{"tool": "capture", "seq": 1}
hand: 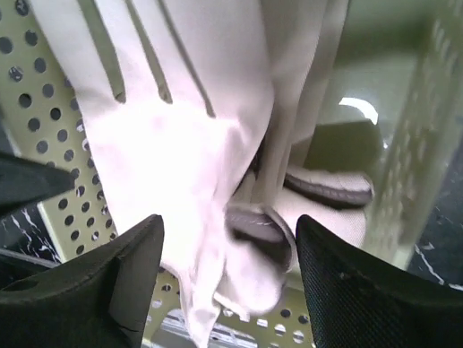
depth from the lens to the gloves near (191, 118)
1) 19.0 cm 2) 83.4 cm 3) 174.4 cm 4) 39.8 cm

1)

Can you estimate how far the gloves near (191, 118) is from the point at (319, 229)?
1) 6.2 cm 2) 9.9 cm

2)

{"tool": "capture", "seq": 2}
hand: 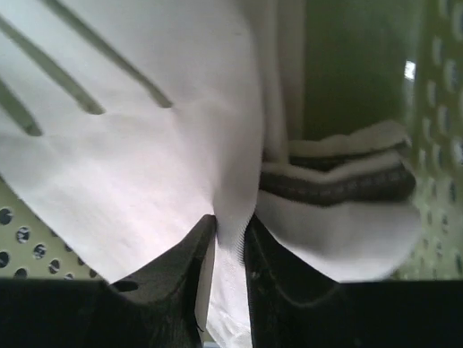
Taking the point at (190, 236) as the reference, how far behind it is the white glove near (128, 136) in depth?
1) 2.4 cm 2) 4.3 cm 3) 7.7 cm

1)

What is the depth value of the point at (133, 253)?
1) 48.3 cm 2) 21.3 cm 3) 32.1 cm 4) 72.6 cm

2)

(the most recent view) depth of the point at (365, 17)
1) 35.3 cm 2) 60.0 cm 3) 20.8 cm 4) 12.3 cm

4)

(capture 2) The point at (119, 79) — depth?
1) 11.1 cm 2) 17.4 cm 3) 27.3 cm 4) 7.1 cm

1)

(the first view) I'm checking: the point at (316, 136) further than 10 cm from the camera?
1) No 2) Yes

2)

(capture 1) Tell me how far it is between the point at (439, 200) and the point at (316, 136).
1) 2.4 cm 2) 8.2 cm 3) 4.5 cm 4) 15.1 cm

2)

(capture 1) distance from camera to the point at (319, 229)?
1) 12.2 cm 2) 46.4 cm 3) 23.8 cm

1)

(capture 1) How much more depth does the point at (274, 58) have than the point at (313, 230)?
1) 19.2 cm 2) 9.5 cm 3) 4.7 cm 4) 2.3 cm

3)

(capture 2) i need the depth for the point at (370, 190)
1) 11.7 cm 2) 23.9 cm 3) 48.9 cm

1)

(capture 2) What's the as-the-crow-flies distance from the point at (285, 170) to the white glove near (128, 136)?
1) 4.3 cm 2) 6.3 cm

2)

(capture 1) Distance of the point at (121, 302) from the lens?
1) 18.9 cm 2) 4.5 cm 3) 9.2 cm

3)

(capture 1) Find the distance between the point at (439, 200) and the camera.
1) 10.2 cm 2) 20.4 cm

2)

